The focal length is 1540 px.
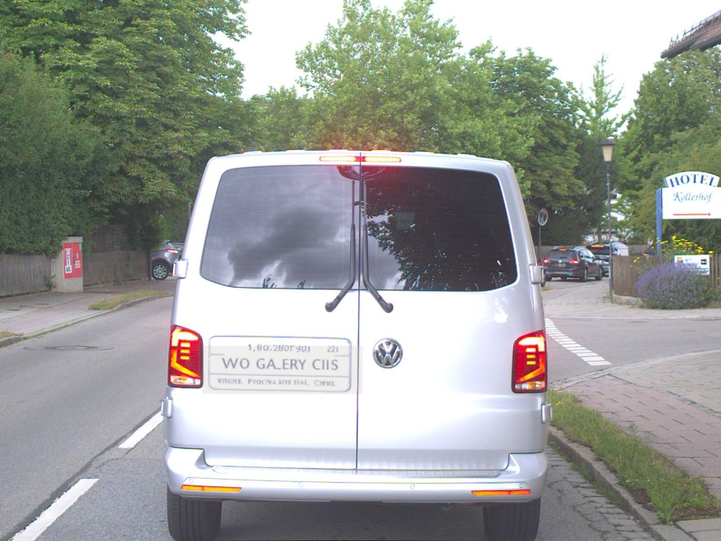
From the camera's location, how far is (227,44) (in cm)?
5047

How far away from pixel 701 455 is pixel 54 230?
3208 centimetres

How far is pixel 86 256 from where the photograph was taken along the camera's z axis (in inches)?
1737

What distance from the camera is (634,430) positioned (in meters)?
12.0

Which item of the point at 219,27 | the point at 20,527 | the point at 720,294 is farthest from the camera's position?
the point at 219,27

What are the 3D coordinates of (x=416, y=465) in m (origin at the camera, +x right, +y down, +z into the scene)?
(0.25, 0.87, 6.93)

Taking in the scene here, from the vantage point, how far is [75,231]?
42796 mm

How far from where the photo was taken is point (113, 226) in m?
46.1

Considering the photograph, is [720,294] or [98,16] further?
[98,16]

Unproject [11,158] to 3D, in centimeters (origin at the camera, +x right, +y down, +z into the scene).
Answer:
(-751, -239, 3314)

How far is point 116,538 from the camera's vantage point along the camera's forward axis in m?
8.00

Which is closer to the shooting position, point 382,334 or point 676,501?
point 382,334

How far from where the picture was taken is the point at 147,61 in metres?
44.8

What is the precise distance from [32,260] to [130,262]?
37.6 feet

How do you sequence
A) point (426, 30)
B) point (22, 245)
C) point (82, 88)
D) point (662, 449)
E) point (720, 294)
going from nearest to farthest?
point (662, 449) → point (720, 294) → point (22, 245) → point (82, 88) → point (426, 30)

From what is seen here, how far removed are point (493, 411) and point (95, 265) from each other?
38.9m

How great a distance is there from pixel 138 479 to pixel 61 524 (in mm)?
1771

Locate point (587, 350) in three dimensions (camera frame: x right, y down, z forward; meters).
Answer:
(3.18, 1.11, 21.70)

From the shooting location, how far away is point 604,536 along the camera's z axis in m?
8.22

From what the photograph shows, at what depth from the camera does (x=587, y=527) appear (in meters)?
8.49

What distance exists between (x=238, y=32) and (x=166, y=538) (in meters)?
44.9

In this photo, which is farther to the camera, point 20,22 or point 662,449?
point 20,22

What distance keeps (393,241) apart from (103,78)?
1494 inches
